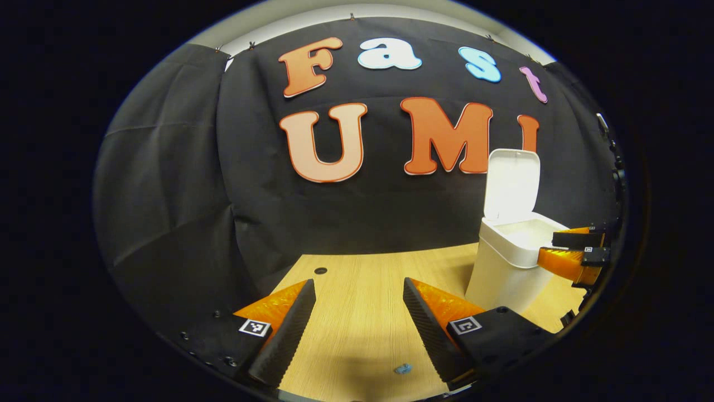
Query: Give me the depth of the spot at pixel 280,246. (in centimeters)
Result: 68.0
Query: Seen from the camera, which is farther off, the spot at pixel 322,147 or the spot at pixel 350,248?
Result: spot at pixel 350,248
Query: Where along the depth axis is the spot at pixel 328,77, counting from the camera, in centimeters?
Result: 46.3
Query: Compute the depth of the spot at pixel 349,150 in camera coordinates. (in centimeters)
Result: 55.6
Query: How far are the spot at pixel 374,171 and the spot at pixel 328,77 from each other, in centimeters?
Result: 42.4
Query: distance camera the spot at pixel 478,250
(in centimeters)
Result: 34.5
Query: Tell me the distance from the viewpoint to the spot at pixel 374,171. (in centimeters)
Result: 57.8
